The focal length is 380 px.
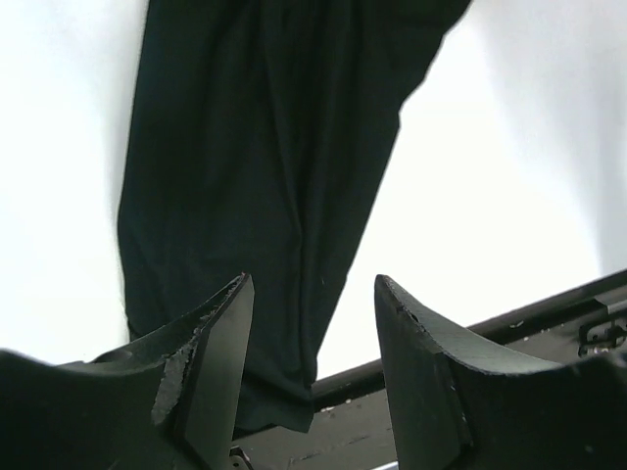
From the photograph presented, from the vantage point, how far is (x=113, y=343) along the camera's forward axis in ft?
1.179

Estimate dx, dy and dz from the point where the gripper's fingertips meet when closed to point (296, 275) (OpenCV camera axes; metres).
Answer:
(-0.016, 0.015, 0.187)

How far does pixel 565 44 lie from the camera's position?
0.310 meters

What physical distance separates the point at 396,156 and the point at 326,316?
0.161 m

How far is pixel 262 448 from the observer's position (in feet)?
1.433

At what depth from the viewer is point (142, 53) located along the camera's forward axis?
0.263 m

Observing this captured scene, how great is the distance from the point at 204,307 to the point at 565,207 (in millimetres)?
384

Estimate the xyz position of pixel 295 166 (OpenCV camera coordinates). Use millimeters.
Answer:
(-17, -57, 304)

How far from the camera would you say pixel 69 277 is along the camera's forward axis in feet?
1.076

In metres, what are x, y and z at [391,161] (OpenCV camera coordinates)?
(0.064, -0.066, 0.328)

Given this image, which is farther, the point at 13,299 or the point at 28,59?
the point at 13,299

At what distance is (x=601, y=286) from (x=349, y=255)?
296 mm

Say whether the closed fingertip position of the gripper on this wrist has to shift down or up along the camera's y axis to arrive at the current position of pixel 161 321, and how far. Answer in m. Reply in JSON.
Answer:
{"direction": "down", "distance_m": 0.057}

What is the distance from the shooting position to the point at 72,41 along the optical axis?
263mm

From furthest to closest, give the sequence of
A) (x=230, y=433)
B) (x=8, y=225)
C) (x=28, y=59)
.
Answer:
(x=8, y=225) → (x=28, y=59) → (x=230, y=433)

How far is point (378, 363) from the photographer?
0.425 m

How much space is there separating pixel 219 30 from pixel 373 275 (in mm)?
242

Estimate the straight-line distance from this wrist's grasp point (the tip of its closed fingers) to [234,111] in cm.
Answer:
18.3

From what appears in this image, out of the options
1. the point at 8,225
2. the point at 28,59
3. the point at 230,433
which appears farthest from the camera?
the point at 8,225

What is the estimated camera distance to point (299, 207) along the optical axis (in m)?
0.317

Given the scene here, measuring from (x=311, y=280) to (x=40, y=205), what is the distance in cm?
22.7

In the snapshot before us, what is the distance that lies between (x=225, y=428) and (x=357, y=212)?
247 millimetres

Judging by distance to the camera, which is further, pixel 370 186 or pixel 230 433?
pixel 370 186

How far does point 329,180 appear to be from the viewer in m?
0.314

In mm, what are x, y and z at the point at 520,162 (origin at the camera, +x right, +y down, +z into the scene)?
(185, -69, 345)

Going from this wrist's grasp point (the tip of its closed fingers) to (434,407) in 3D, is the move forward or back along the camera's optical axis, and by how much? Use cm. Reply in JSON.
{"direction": "back", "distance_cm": 7.3}

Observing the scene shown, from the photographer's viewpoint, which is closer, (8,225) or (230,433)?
(230,433)
